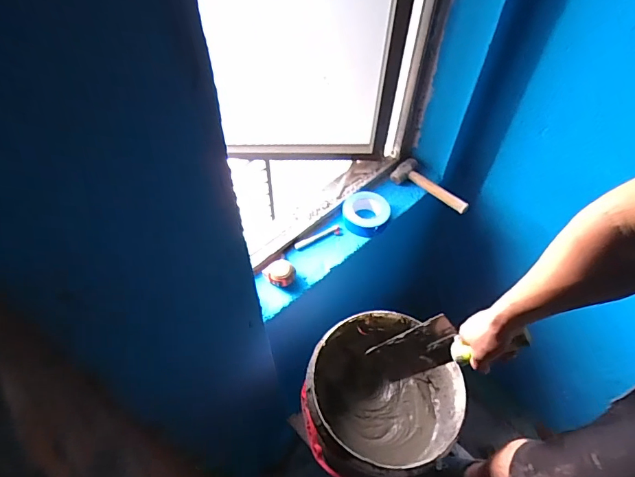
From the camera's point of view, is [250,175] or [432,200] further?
[250,175]

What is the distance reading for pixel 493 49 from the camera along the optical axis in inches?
39.65

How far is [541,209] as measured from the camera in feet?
3.939

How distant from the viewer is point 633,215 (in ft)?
1.205

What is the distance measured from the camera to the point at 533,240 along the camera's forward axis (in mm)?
1218

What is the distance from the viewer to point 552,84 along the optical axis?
1.040 meters

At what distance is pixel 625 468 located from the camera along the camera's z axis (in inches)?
18.97

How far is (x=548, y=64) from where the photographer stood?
3.322ft

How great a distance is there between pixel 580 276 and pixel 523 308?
0.101 m

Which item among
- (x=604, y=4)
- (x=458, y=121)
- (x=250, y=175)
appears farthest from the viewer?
(x=250, y=175)

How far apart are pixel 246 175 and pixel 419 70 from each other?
1.087m

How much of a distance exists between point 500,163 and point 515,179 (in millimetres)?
63

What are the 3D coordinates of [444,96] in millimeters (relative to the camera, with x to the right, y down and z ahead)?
(366, -409, 1185)

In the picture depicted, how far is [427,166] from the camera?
127.6 centimetres

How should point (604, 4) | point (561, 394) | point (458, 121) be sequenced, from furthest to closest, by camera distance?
point (561, 394) > point (458, 121) > point (604, 4)

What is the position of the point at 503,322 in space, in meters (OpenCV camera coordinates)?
(0.253, 0.114, 0.559)

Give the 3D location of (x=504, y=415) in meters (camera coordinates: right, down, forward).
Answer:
(0.773, 0.731, 1.702)

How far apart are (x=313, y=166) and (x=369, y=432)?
0.782m

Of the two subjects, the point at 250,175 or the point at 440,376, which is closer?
the point at 440,376

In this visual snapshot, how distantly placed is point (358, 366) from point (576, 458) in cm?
54.0

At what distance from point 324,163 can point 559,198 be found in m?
0.698

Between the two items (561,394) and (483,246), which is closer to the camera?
(483,246)

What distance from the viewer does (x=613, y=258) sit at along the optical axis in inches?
16.04
